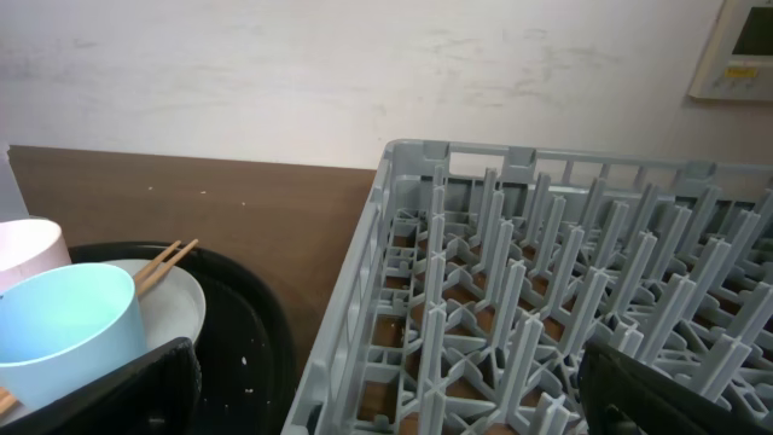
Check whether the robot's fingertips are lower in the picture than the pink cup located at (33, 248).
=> Yes.
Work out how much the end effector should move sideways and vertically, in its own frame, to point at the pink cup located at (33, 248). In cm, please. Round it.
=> In the gripper frame, pointing the fingers straight at the pink cup located at (33, 248) calls for a shift of 25 cm to the left and 6 cm down.
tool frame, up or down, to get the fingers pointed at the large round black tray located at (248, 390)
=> Move the gripper down.
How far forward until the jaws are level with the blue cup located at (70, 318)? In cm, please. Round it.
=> The blue cup located at (70, 318): 13 cm.
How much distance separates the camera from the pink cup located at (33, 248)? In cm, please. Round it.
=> About 28 cm.
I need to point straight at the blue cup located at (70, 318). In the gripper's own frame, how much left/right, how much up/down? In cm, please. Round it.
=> Shift 20 cm to the left and 9 cm down.
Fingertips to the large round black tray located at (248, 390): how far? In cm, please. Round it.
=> 22 cm from the fingertips.
